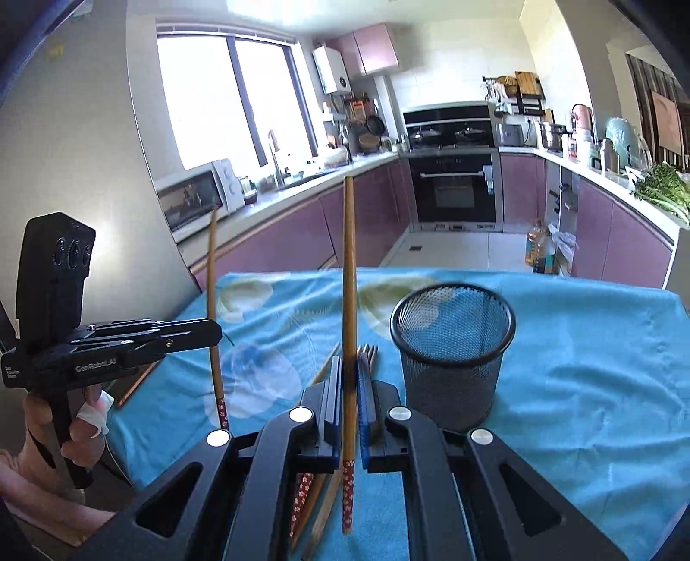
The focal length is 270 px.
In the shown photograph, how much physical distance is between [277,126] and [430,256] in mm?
1633

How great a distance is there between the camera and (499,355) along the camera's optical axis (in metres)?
0.134

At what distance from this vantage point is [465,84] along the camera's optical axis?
1775mm

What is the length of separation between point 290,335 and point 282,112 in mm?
2204

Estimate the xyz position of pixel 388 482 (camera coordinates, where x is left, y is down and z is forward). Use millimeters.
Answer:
(-32, 141, 166)

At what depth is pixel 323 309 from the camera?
1.255ft

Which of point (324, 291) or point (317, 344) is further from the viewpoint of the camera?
point (324, 291)

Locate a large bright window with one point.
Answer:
(224, 95)

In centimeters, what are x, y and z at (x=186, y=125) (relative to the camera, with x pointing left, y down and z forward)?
(93.8, -101.1, 108.4)

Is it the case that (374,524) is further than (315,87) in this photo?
No

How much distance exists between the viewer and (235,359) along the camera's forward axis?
336 mm

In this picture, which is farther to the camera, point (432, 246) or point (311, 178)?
point (432, 246)

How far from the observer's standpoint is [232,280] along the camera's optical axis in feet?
1.785

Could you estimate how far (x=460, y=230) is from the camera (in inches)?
88.61

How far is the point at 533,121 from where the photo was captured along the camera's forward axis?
1638mm

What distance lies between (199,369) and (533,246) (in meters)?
1.886

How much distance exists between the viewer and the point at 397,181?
2123 mm

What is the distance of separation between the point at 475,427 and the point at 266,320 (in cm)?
32.1
